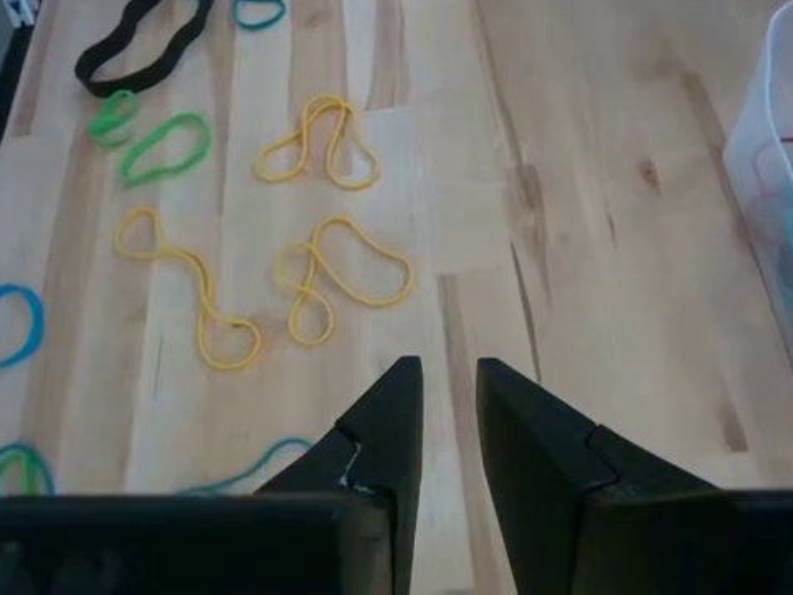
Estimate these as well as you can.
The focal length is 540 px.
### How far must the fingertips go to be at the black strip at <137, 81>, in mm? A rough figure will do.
401 mm

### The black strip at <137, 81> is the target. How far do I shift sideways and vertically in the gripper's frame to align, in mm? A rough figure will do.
left: 213 mm, up: 64 mm

